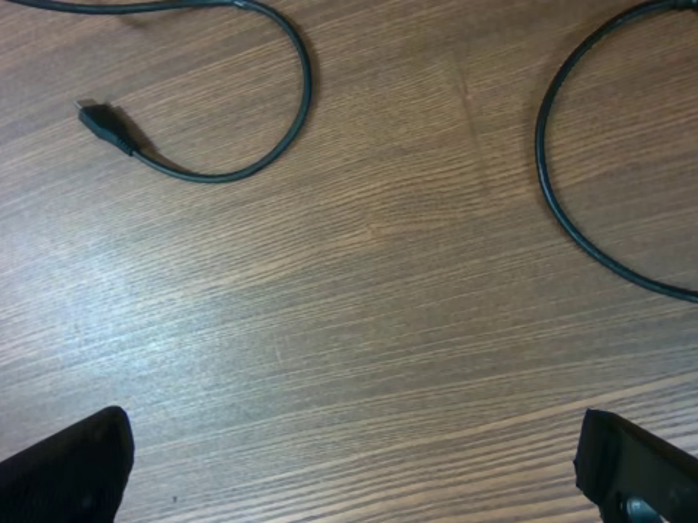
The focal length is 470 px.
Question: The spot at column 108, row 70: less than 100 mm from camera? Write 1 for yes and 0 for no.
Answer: 0

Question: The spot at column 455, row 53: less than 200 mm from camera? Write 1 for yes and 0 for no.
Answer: 0

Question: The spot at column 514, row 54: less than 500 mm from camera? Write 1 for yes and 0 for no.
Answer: 1

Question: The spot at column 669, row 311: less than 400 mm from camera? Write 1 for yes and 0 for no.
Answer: 1

